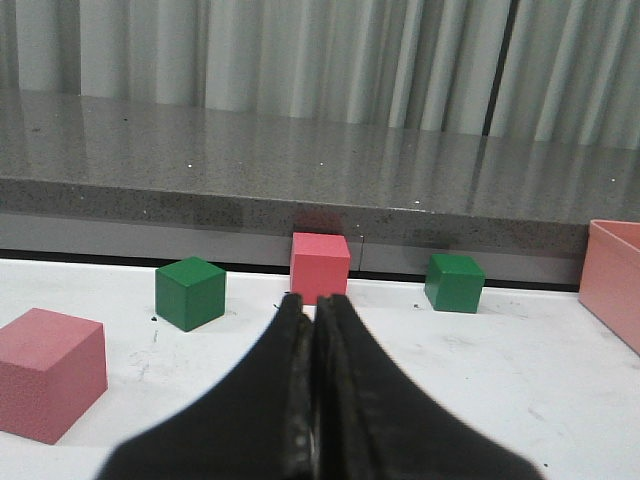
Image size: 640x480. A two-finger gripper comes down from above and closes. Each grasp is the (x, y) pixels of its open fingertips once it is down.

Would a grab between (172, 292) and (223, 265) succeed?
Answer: No

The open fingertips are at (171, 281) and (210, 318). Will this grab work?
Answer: Yes

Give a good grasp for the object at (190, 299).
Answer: [[146, 288], [205, 324]]

